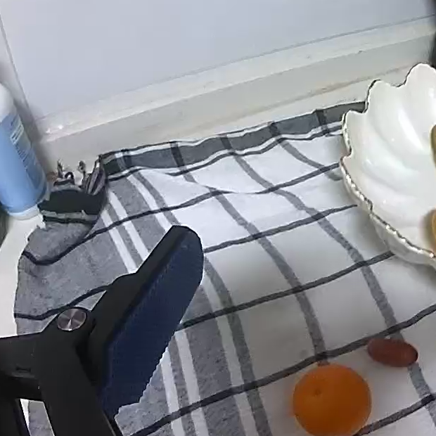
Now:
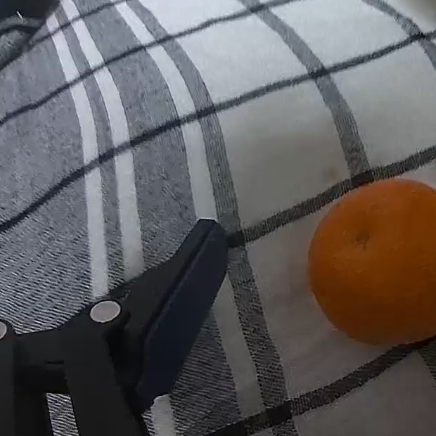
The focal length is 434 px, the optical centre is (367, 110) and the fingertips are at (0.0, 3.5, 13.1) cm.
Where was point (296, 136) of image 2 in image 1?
[284, 329]
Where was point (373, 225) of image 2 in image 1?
[322, 387]
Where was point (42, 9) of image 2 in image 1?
[97, 207]
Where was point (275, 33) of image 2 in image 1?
[270, 257]
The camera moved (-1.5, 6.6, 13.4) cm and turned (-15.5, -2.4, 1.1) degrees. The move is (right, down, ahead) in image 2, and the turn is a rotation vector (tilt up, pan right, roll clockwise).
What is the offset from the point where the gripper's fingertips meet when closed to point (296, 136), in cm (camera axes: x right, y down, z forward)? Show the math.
In image 1: (284, 329)
Lens distortion: too large to triangulate
Estimated depth ~ 17.3 cm
Right of the camera = (x - centre x) * depth / focal length = (296 - 367) * 17.3 / 434 = -2.8 cm
Down from the camera = (y - centre y) * depth / focal length = (136 - 110) * 17.3 / 434 = 1.0 cm
Offset = (right, down, depth) - fingertips = (-2.8, 1.0, 17.3) - (0.0, 3.5, 13.1) = (-2.8, -2.5, 4.2) cm
Between the fingers? no
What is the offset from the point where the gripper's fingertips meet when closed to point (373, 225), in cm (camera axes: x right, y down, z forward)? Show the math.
In image 1: (322, 387)
Lens distortion: too large to triangulate
Estimated depth ~ 11.0 cm
Right of the camera = (x - centre x) * depth / focal length = (373 - 367) * 11.0 / 434 = 0.2 cm
Down from the camera = (y - centre y) * depth / focal length = (225 - 110) * 11.0 / 434 = 2.9 cm
Offset = (right, down, depth) - fingertips = (0.2, 2.9, 11.0) - (0.0, 3.5, 13.1) = (0.2, -0.6, -2.1) cm
Between the fingers? maybe
